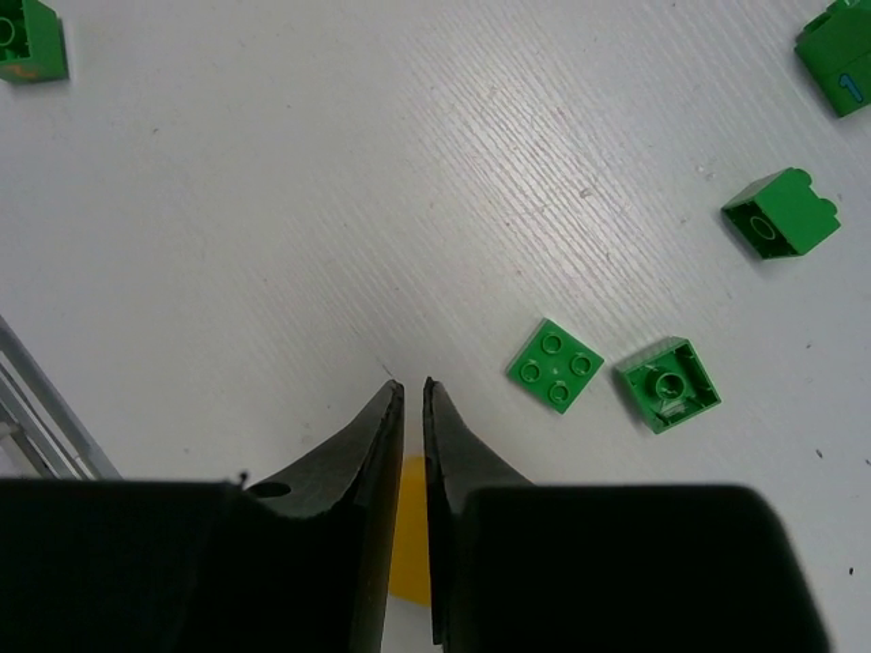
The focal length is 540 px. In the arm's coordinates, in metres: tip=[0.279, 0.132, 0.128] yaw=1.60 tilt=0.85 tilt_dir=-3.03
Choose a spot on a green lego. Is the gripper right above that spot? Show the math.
Green lego: pixel (554, 366)
Spot straight below the gripper: (445, 357)
Offset right in the image ≈ 0.051 m
Offset up in the image ≈ -0.001 m
Image right, in the arm's axes = (cos(yaw), sin(yaw)) = (cos(1.60), sin(1.60)) = (-0.029, 1.000)
Image up, in the arm's axes = (-sin(yaw), cos(yaw)) = (-1.000, -0.029)
Move = offset right × image right + offset up × image up = 0.051 × (-0.029, 1.000) + (-0.001) × (-1.000, -0.029) = (0.000, 0.051) m
New position = tip + move = (0.279, 0.132) + (0.000, 0.051) = (0.279, 0.183) m
Length of the move = √(0.000² + 0.051²) = 0.051 m
Lined up (within 0.02 m)? 0.051 ≥ 0.02, so no
